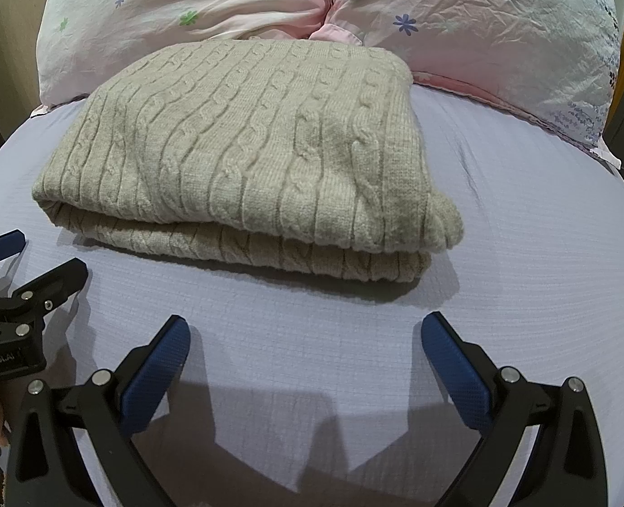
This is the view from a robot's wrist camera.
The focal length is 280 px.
Looking through the camera, the spot at pixel <309, 375> is about 11 centimetres away.
Along the camera's viewing axis, the spot at pixel <408, 60> is 24 centimetres out.
Seen from the camera, the spot at pixel <483, 71> lies further off than the spot at pixel <471, 273> by about 9 centimetres.
